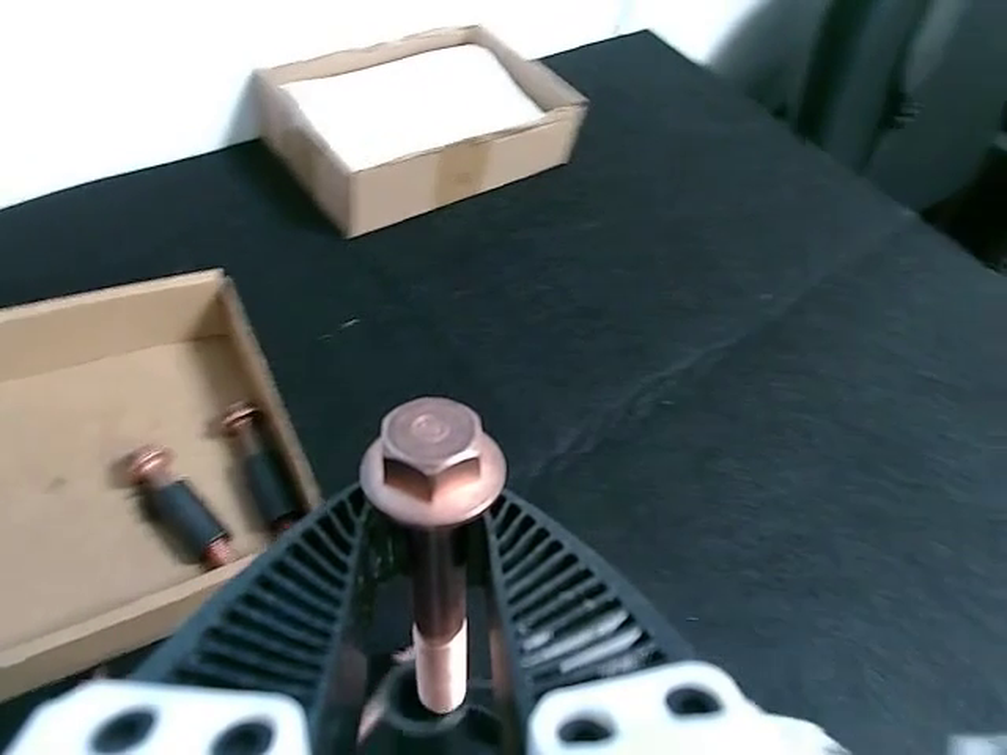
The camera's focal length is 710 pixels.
Input: In the image, is the copper bolt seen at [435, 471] up or down from the box seen at [365, 200]?
Output: down
Input: If the robot picked up the copper bolt and carried it to the box seen at [365, 200], would that object end up farther from the camera or closer to it than where it started?
Output: farther
